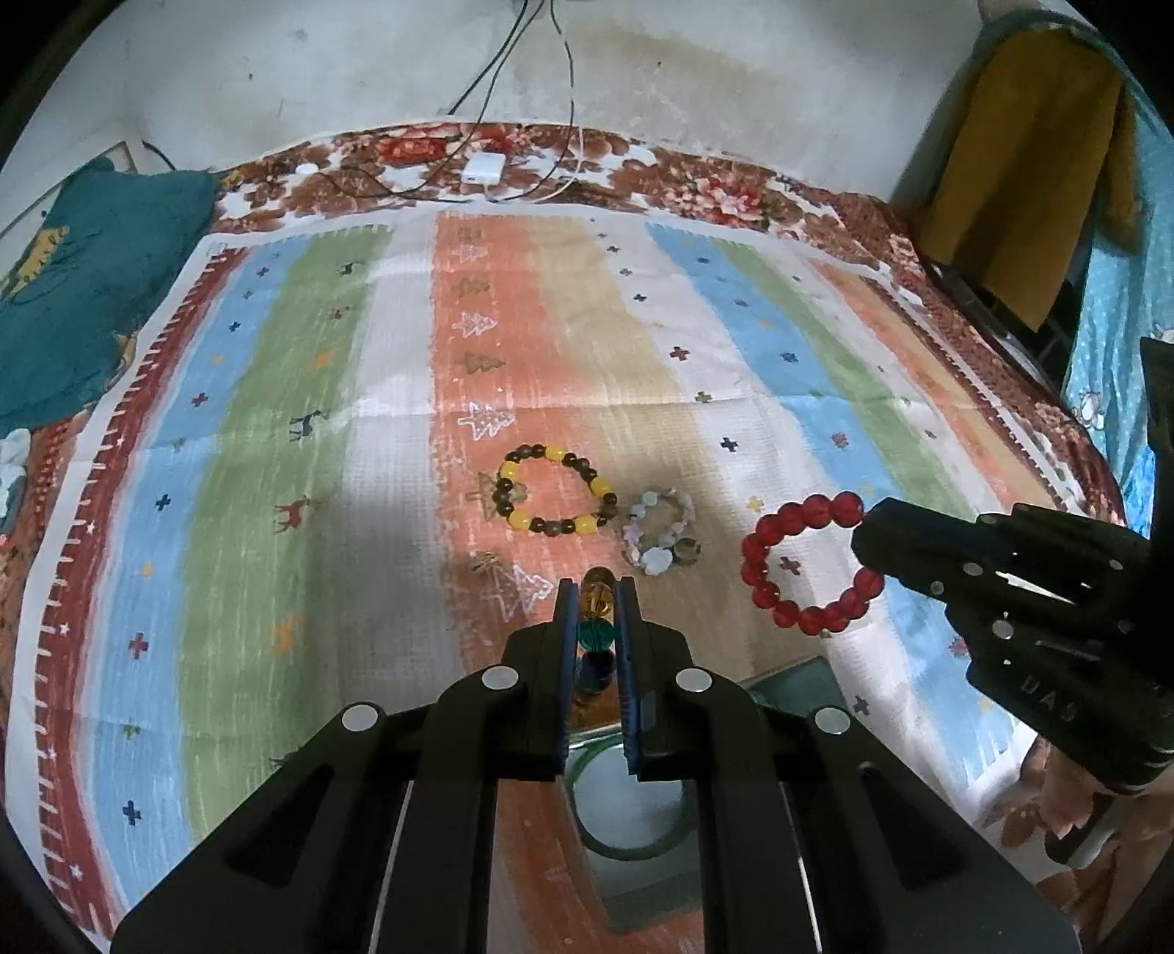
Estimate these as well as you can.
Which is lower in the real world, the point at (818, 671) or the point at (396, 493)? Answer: the point at (396, 493)
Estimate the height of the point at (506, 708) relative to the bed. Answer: 0.169m
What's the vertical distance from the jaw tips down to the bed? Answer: 0.127m
